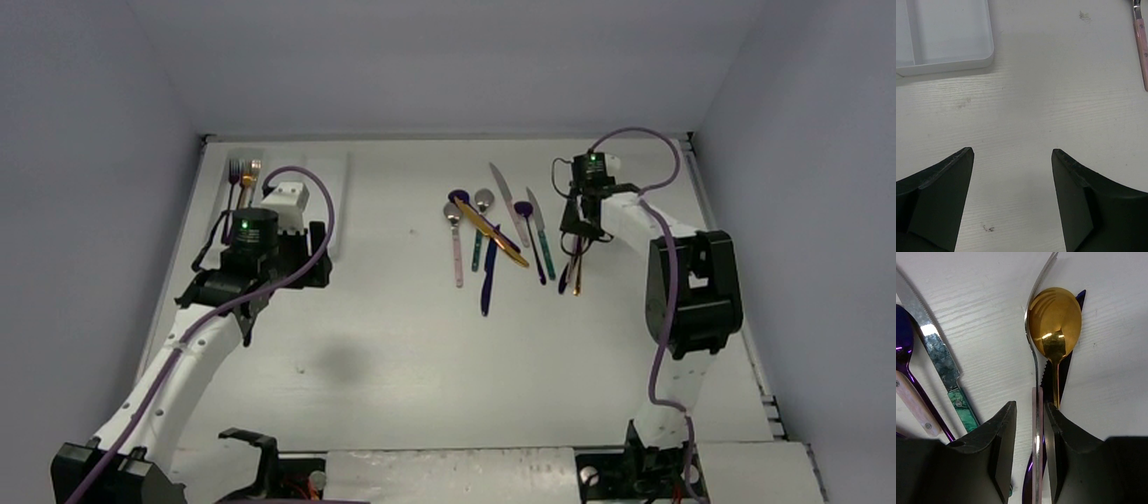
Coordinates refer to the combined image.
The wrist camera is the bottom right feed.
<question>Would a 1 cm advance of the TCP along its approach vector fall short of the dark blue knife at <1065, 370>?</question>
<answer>Yes</answer>
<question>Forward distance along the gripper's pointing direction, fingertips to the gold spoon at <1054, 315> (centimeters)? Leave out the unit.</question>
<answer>5.0</answer>
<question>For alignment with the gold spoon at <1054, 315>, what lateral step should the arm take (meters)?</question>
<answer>right by 0.018</answer>
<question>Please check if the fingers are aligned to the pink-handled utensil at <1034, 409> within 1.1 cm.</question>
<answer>No</answer>
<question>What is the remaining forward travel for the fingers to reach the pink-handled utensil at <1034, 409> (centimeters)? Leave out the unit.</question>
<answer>1.4</answer>
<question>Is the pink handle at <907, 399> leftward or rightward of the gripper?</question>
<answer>left</answer>
